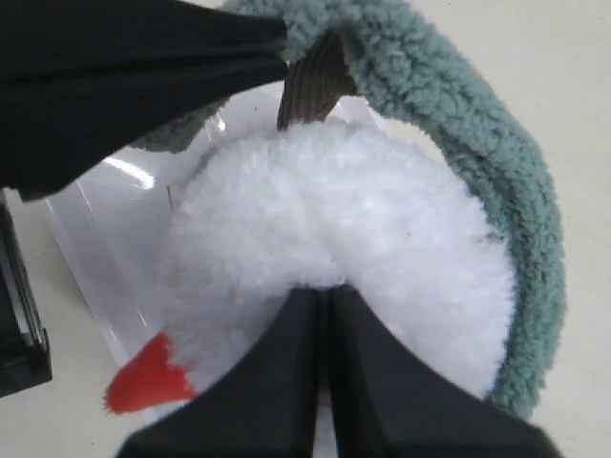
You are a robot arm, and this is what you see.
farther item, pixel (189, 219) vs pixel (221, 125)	pixel (221, 125)
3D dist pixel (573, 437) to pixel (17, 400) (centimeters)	33.3
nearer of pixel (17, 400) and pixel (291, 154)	pixel (291, 154)
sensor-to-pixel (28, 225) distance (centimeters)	27.0
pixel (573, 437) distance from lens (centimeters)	30.0
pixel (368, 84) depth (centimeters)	11.6
